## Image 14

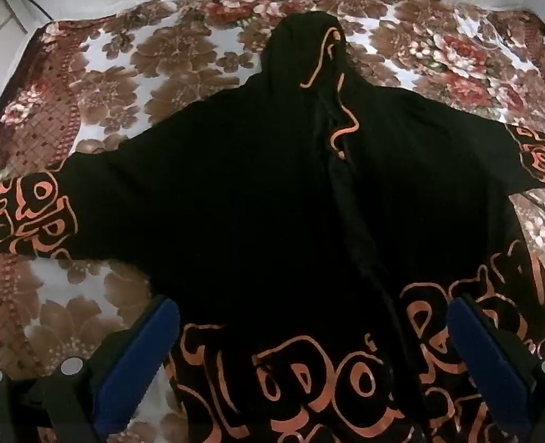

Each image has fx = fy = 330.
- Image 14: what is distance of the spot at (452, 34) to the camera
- The spot at (452, 34) sits about 75.4cm away.
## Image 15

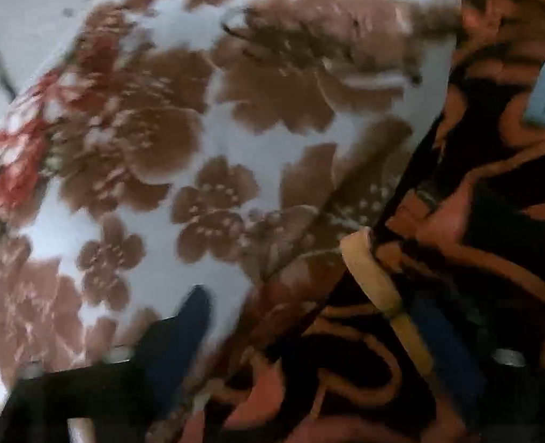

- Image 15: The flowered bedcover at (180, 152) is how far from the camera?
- The depth is 27.7cm.
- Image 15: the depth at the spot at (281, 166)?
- That's 23.6cm.
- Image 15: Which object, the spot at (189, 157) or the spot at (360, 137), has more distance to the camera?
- That's the spot at (189, 157).
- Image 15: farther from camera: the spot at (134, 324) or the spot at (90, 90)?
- The spot at (90, 90) lies farther out.
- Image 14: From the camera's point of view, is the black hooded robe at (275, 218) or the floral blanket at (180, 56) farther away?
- I'd go with the floral blanket.
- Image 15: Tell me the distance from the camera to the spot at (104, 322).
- The depth is 25.1cm.
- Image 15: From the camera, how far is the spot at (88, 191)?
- It's roughly 28.8cm from the lens.
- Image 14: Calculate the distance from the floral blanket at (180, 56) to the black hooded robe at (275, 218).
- Looks like 49.0cm.
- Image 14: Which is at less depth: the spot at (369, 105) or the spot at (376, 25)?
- I'd say the spot at (369, 105).
